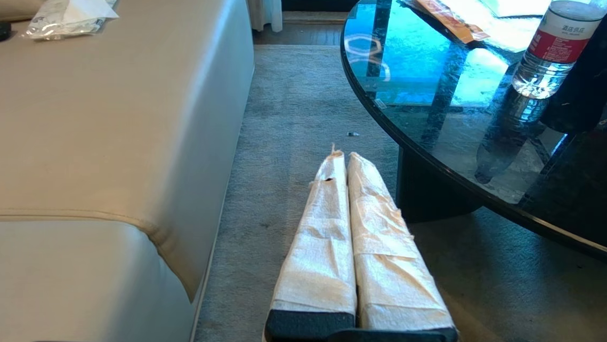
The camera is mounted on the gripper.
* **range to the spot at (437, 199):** 80.3cm
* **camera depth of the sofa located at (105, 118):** 50.0cm
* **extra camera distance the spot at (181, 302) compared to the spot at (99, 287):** 16.0cm
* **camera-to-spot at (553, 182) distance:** 40.0cm
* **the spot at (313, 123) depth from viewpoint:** 115.9cm
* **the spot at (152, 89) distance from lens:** 54.6cm
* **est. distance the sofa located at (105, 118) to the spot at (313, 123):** 73.6cm
